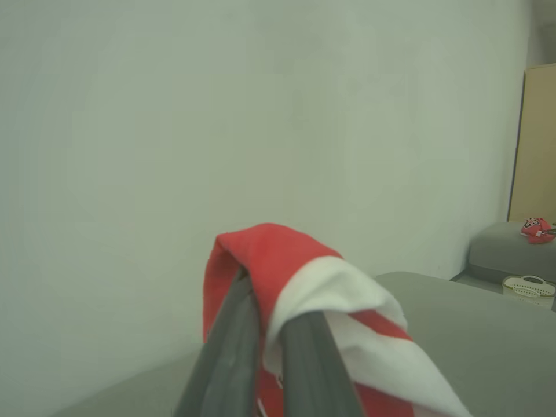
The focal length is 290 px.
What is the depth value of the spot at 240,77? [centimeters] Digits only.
53.8
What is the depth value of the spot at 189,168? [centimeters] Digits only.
49.3
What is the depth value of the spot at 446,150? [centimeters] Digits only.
113.5
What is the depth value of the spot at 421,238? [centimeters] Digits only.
110.0
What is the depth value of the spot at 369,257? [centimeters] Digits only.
87.5
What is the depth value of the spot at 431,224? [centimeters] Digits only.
113.7
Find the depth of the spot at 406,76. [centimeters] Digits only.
89.2
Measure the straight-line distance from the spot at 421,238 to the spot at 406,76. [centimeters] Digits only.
59.6
